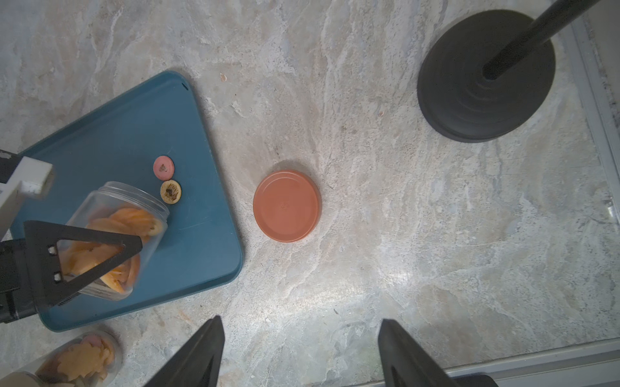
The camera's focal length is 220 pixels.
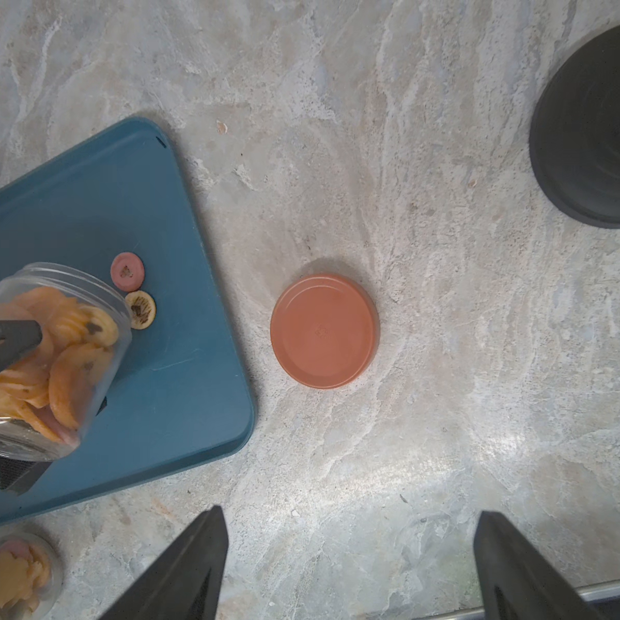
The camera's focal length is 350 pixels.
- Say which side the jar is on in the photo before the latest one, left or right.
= left
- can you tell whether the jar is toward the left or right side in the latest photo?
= left
